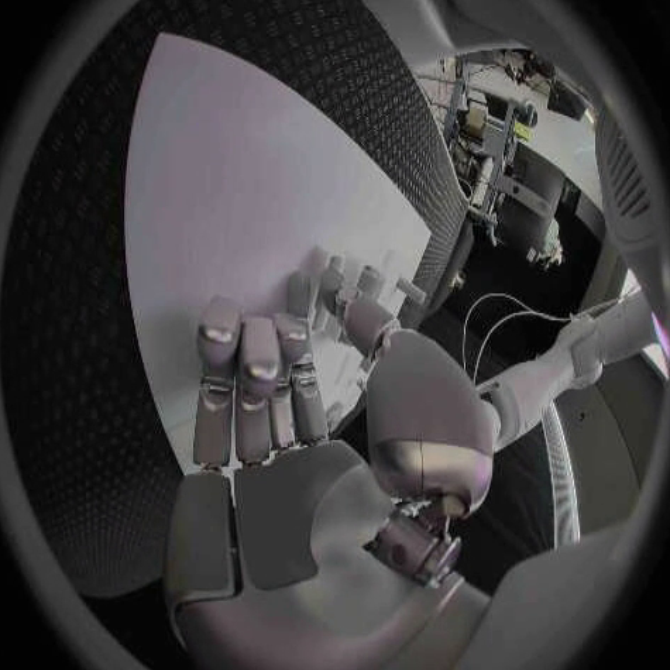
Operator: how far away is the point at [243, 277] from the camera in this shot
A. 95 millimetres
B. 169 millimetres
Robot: A
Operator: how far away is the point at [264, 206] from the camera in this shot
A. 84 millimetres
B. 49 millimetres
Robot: A
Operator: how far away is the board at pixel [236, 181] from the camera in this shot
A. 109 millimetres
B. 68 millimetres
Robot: B
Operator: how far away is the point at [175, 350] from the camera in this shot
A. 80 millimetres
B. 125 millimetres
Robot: A
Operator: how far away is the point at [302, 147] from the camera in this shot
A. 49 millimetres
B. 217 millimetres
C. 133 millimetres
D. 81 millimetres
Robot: D
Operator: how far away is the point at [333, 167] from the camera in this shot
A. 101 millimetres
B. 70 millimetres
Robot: A
